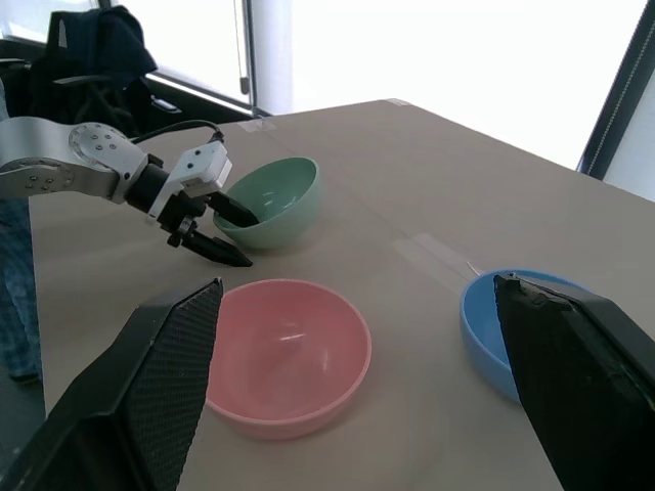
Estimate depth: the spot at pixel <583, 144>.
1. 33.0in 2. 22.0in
1
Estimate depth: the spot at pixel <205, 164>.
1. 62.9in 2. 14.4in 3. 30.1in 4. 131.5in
2
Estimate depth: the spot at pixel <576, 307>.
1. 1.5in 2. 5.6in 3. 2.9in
3
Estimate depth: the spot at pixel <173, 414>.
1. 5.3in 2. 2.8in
2
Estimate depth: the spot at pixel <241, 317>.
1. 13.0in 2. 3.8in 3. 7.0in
1
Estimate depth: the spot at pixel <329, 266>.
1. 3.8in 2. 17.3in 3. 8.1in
2
